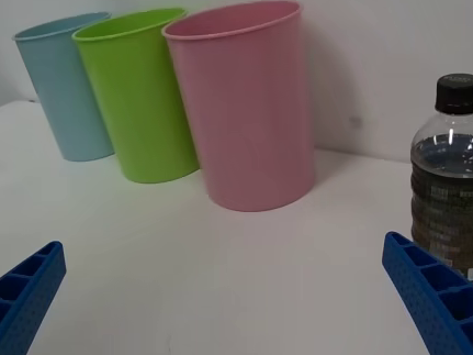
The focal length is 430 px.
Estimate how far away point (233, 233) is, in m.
0.49
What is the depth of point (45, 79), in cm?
68.4
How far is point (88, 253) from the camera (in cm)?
50.6
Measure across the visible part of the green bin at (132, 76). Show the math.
True size ≈ 25.7 cm
Edge pixels: (128, 15), (146, 182)
Apparent size = √((146 - 128)² + (182 - 15)²) = 168 px
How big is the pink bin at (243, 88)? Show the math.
True size ≈ 26.2 cm
Edge pixels: (230, 6), (254, 210)
Apparent size = √((254 - 230)² + (210 - 6)²) = 205 px
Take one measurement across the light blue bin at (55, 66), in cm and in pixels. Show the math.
True size ≈ 25.6 cm
Edge pixels: (59, 20), (94, 159)
Apparent size = √((94 - 59)² + (159 - 20)²) = 143 px
